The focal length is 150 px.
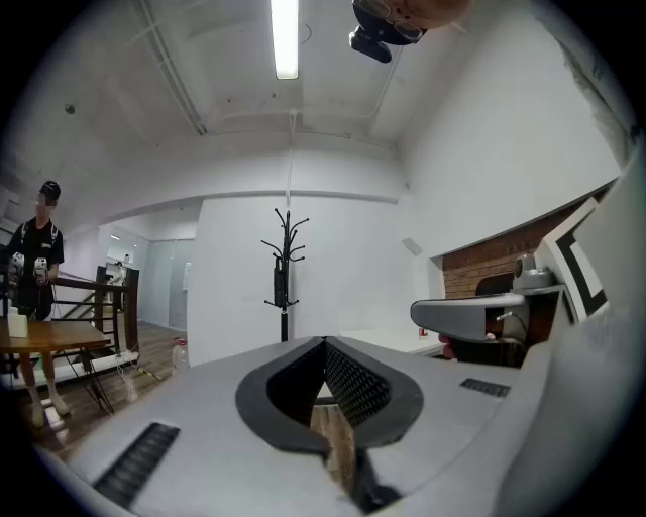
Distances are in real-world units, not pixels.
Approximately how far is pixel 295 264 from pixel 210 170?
1853 millimetres

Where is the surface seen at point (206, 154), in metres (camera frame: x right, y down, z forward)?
(-1.814, -1.599, 1.751)

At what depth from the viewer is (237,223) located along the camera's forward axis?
1567 mm

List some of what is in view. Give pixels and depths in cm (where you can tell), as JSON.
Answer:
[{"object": "folded black umbrella", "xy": [280, 282], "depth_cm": 106.7}, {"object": "person", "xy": [37, 266]}]

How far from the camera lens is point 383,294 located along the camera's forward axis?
1.486 metres

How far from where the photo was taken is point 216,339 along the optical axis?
1.227 meters

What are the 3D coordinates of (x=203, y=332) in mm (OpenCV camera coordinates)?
(-1224, 768, 1227)

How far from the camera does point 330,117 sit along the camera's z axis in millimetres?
1758

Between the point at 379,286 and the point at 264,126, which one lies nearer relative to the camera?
the point at 379,286

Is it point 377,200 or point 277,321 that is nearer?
point 277,321

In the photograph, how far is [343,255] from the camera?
1561 millimetres

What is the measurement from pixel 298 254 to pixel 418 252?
1.330m

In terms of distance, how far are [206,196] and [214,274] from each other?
104.1 centimetres

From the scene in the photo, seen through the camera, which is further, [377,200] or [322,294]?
[377,200]

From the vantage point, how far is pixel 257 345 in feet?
4.124

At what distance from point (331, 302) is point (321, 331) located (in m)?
0.294

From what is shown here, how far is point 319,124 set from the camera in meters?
1.852

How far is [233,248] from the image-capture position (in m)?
1.487
